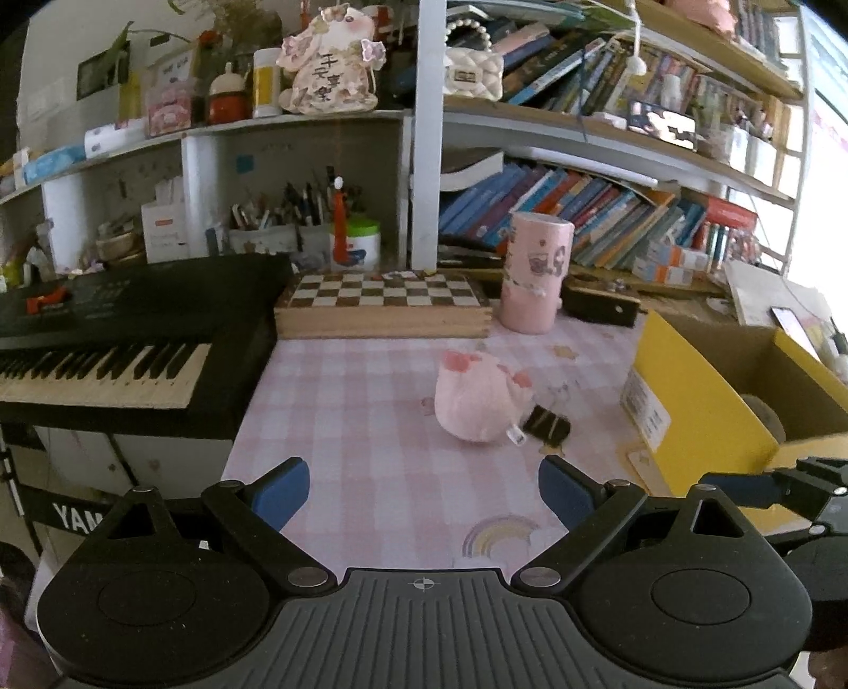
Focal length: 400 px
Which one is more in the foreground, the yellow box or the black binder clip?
yellow box
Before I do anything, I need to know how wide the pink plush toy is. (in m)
0.084
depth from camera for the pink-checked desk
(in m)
0.375
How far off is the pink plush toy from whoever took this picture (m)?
0.326
